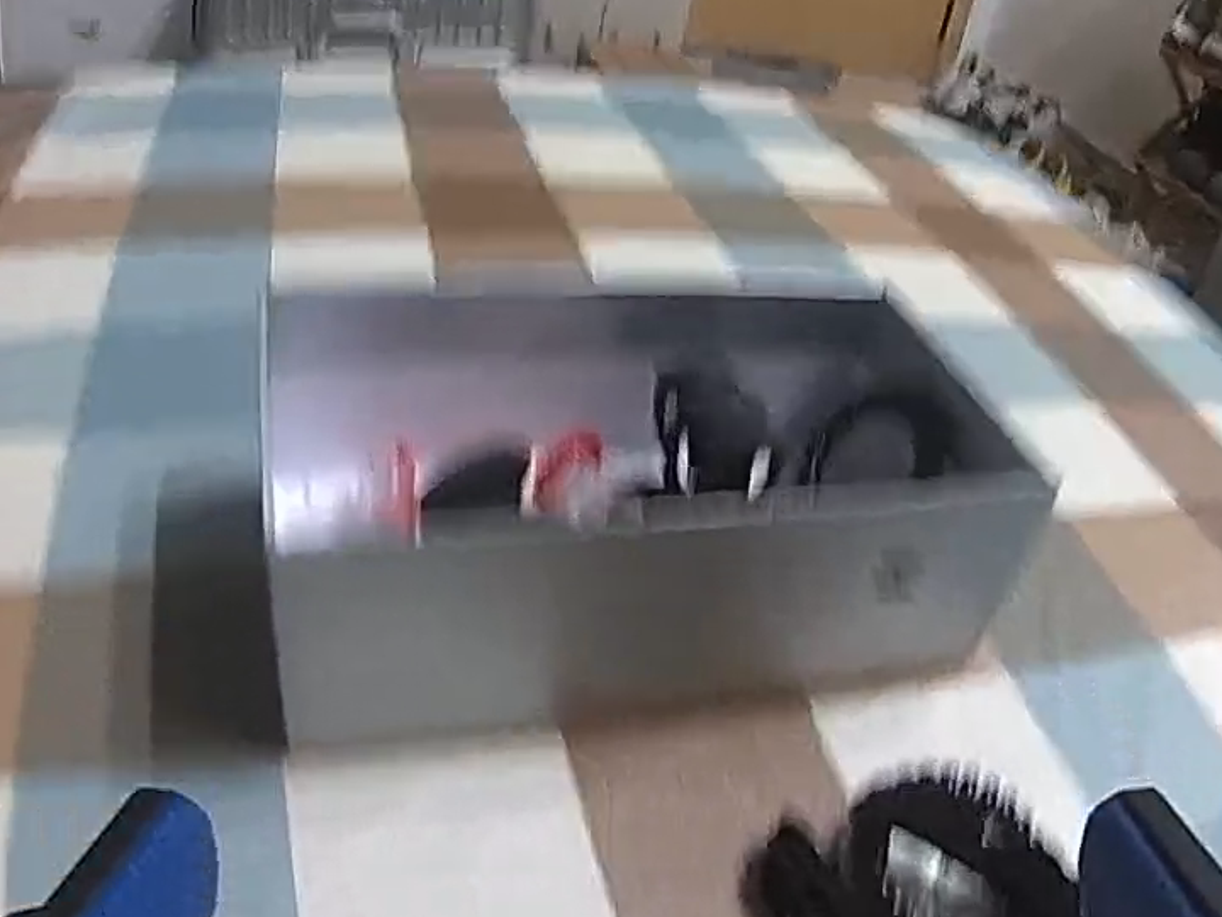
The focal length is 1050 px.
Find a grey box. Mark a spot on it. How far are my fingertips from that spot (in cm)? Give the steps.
Where the fingertips would meet: pixel (645, 786), depth ≈ 13.1 cm
Grey box: pixel (696, 598), depth ≈ 22.1 cm
Forward = object depth - fingertip depth = 22.1 - 13.1 = 9.0 cm
Right of the fingertips ≈ 1.1 cm
Down from the fingertips ≈ -1.7 cm
Distance = √(forward² + right² + down²) = √(9.0² + 1.1² + (-1.7)²) = 9.2 cm
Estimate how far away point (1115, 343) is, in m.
0.460
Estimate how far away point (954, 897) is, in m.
0.216
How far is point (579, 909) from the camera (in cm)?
20.4
